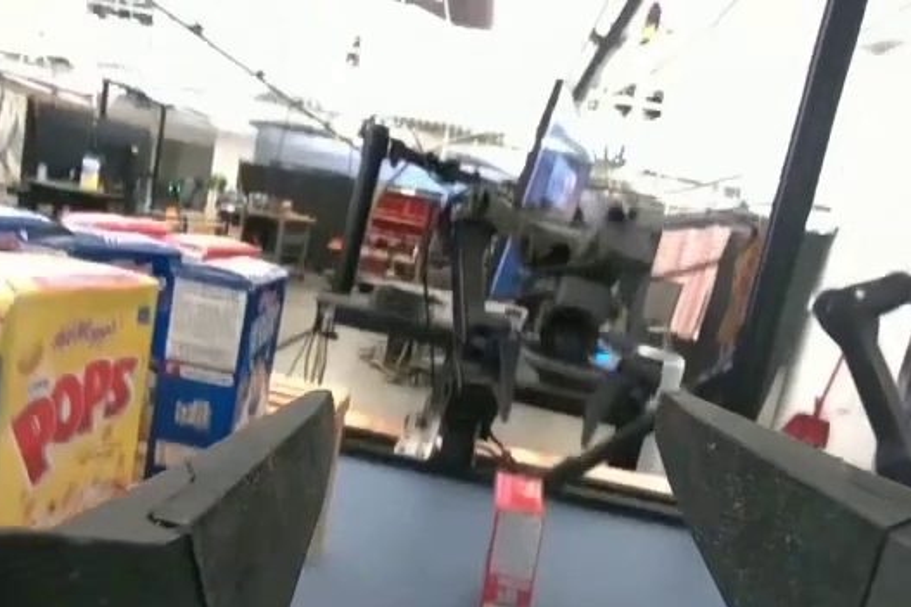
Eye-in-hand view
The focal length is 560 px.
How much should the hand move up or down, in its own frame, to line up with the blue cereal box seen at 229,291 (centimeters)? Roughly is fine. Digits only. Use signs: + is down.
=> +3
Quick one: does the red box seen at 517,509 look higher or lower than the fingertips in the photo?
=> lower
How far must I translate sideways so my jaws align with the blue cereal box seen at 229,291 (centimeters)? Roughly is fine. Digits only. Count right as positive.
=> -12
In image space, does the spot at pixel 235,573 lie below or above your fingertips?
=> below
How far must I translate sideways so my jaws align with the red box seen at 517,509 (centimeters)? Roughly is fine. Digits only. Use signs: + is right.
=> +5
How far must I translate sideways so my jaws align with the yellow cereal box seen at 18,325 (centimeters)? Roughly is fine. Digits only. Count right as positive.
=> -14
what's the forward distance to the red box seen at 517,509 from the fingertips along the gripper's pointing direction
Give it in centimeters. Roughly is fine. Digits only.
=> 28
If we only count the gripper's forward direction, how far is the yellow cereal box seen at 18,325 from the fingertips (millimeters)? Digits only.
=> 58
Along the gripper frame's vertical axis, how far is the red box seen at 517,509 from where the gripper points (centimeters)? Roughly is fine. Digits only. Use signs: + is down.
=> +25
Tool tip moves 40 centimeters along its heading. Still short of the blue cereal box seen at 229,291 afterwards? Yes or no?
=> no
